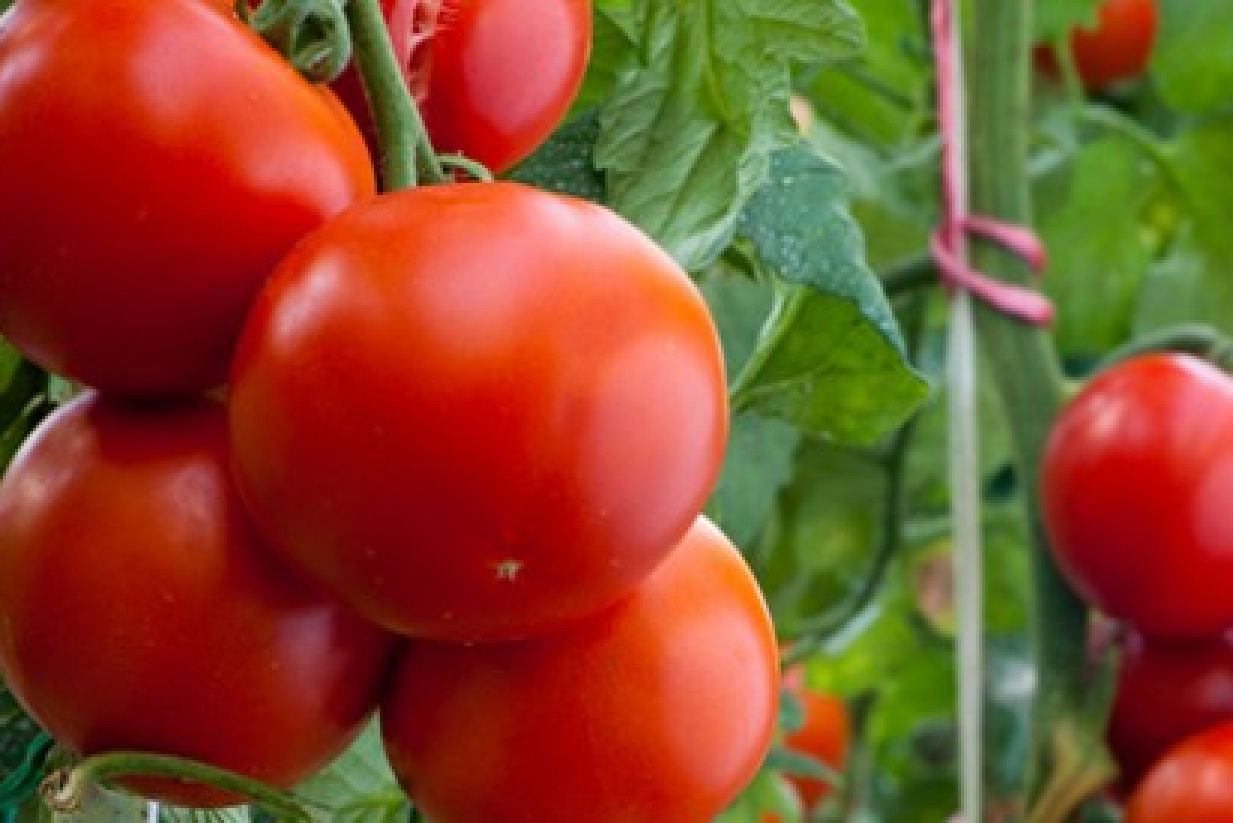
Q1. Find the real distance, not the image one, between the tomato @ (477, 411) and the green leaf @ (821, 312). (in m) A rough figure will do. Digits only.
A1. 0.18

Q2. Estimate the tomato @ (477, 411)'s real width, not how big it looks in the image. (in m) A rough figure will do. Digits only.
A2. 0.07

